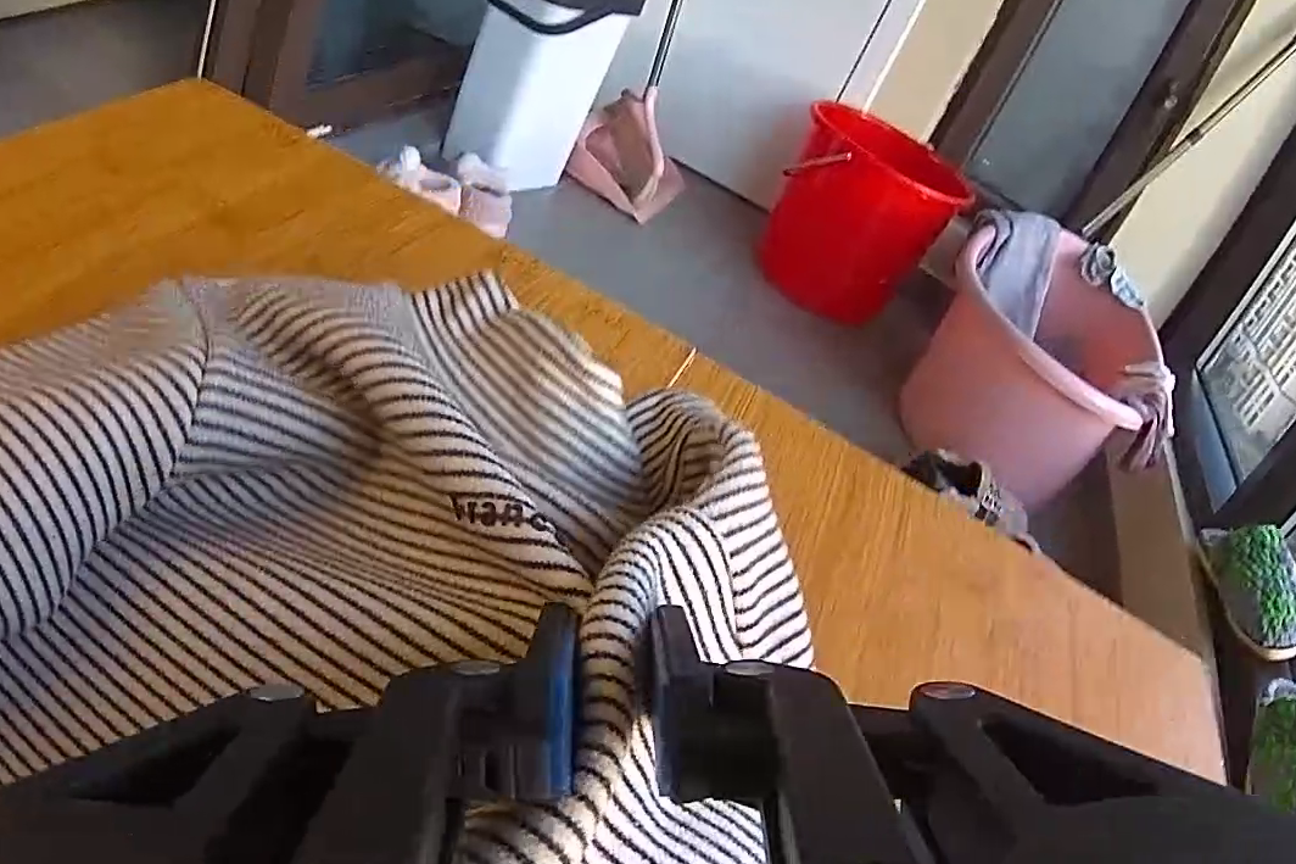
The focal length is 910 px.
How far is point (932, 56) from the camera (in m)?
1.650
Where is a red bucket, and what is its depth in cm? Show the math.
Position in the image: (860, 227)
Edges: (783, 179), (922, 260)
Size in the image = √((922 - 783)² + (260 - 179)²) = 161 px
True size ≈ 29.2 cm
Distance = focal length · true size / size in the image = 910 · 29.2 / 161 = 165.0 cm
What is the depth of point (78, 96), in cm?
119.4
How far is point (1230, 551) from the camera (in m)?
0.961
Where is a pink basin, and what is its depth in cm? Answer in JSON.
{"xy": [1037, 379], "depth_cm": 122.0}
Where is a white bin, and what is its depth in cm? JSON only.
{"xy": [549, 74], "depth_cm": 139.9}
